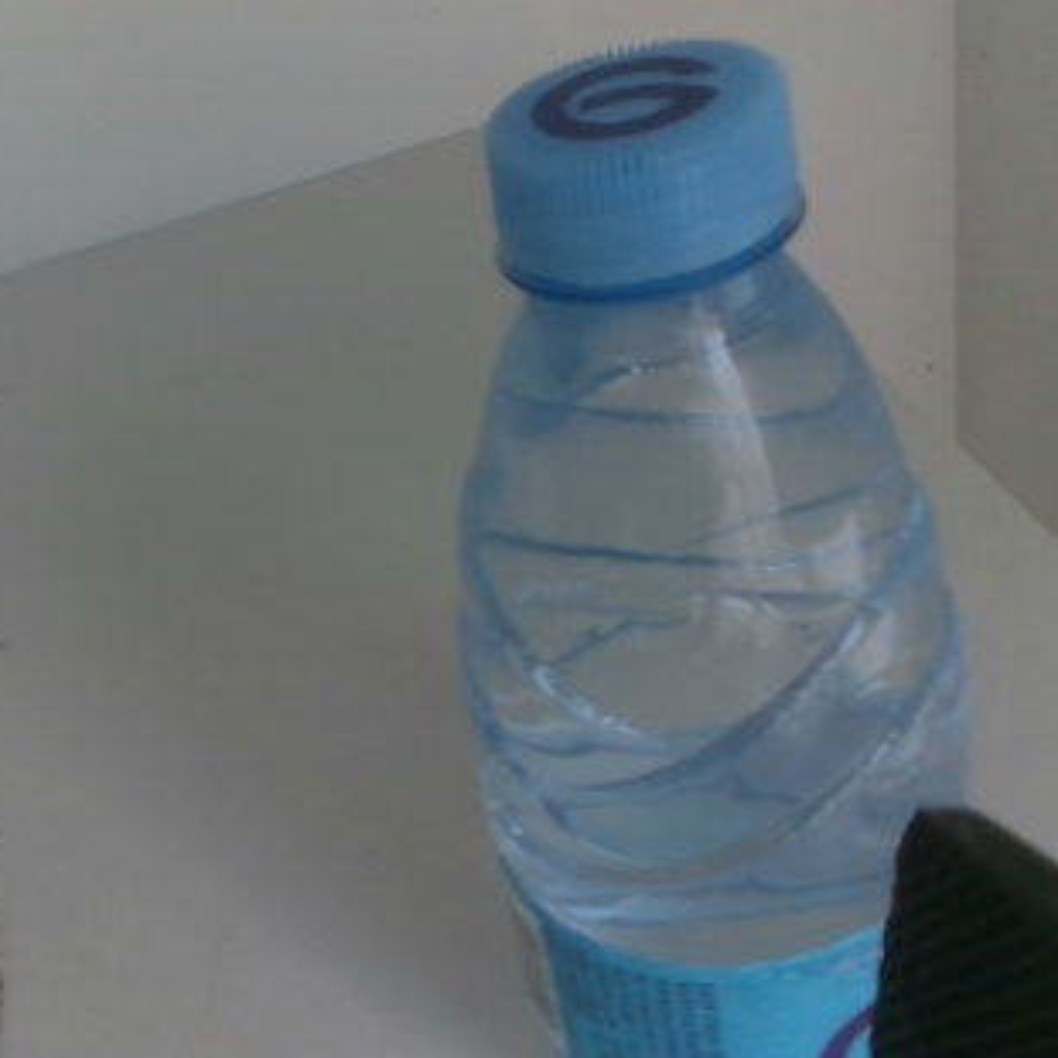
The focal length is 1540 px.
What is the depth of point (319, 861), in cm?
30.6
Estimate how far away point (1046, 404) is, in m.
0.641
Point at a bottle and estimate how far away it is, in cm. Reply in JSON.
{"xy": [711, 616], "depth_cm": 17.0}
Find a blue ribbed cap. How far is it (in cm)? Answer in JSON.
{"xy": [643, 155], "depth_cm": 15.0}
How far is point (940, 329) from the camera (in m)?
0.692
